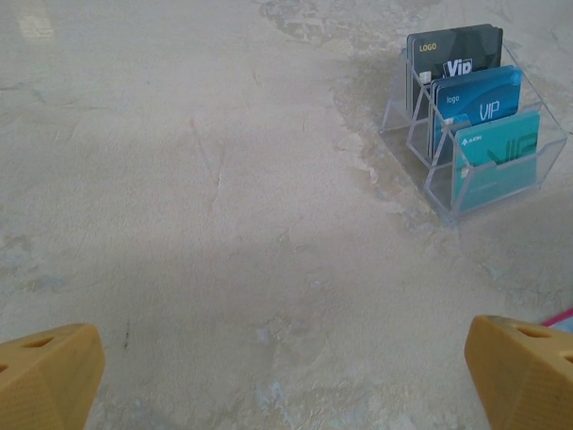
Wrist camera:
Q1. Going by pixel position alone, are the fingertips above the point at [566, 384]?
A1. Yes.

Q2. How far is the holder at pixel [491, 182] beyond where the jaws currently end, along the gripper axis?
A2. Approximately 17.2cm.

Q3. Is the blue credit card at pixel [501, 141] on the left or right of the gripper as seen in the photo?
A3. Looks like right.

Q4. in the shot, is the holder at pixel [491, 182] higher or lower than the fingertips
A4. In the shot, the holder at pixel [491, 182] appears higher than the fingertips.

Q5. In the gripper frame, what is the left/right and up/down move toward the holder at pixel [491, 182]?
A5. Go 15.1cm right and 3.0cm down.

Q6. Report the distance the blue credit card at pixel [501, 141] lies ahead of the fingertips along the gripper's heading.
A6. 18.8cm forward.

